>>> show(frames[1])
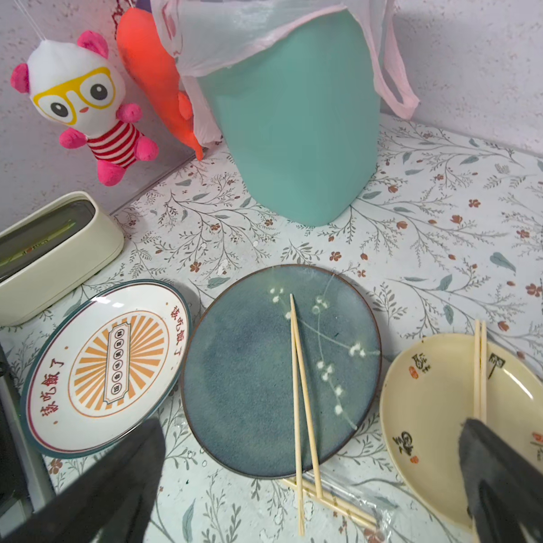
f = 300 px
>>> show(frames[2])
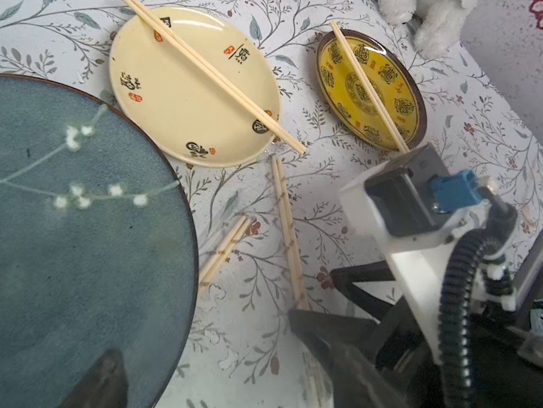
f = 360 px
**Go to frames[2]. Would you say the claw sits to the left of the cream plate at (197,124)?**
no

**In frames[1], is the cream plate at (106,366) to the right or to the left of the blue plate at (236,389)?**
left

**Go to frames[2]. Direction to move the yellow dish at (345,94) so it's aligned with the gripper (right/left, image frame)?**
left

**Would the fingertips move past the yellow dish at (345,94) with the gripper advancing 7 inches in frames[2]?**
no

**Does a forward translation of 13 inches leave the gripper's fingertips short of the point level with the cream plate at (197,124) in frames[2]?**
no

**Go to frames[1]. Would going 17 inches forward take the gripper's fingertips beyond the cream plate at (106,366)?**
yes

